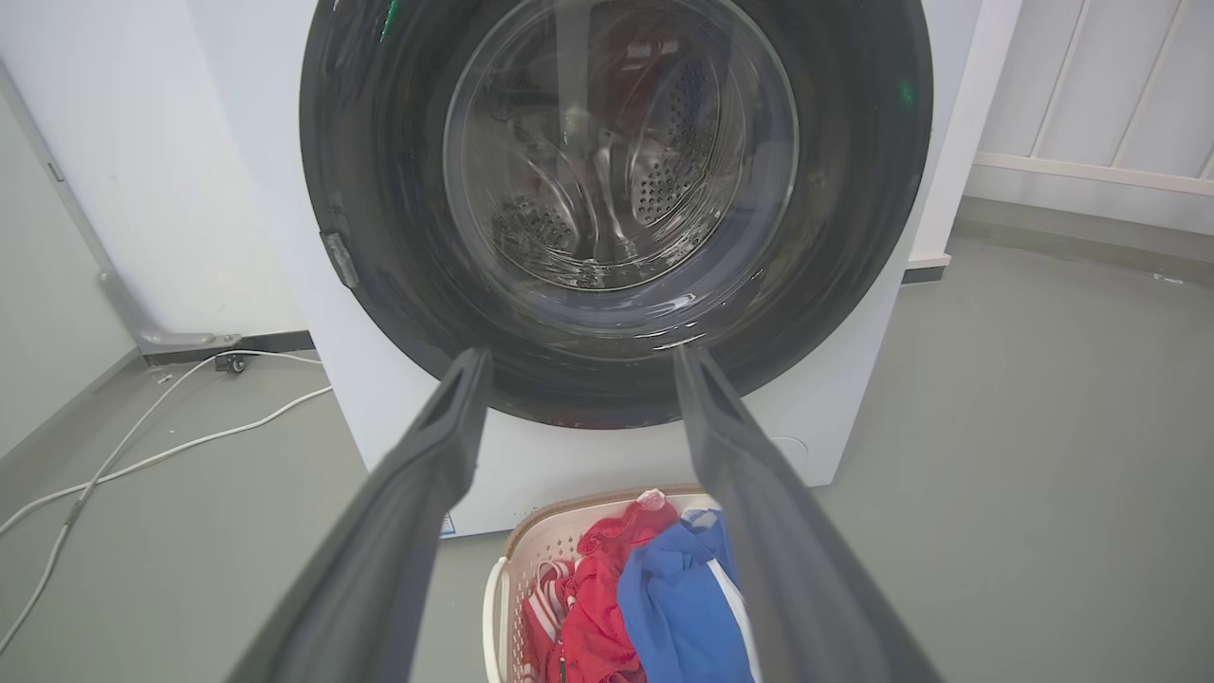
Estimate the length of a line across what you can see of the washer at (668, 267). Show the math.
Real span ≈ 60.2 cm
Opposite edges: (285, 267), (903, 267)
Span in the image = 903 − 285 = 618 px
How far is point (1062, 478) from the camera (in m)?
0.678
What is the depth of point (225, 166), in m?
0.868
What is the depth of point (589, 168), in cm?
43.6
